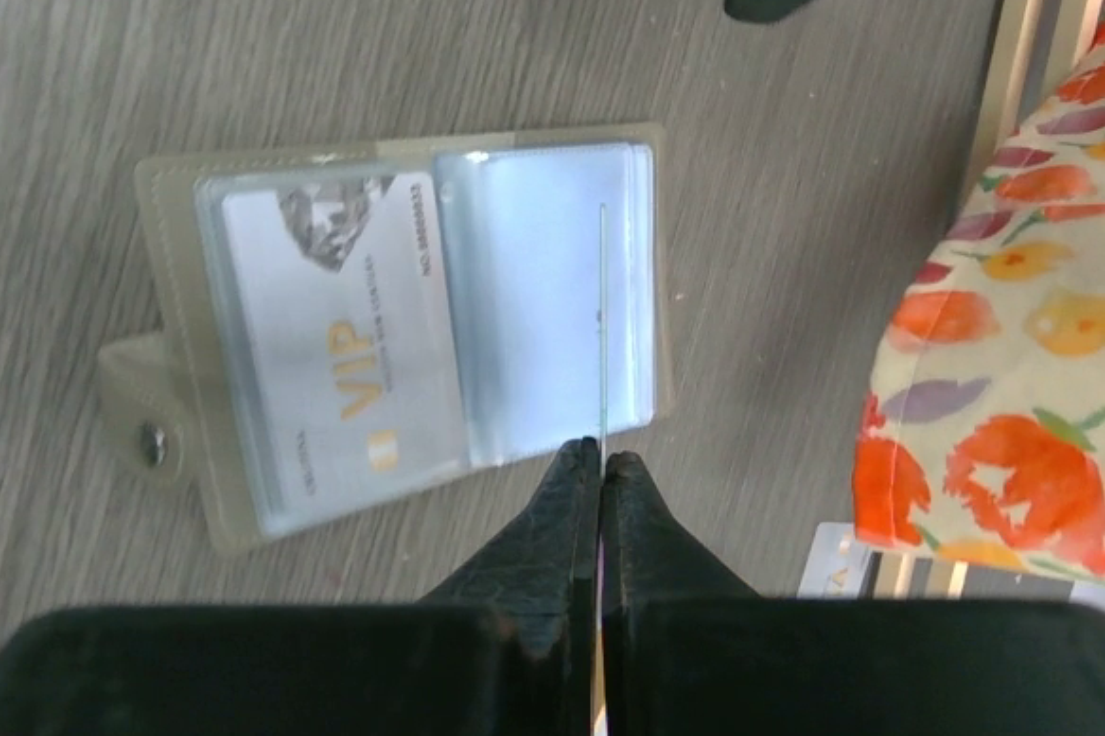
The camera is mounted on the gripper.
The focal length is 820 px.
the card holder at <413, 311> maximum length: 0.16 meters.
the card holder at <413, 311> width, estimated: 0.10 meters.
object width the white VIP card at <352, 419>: 0.06 meters.
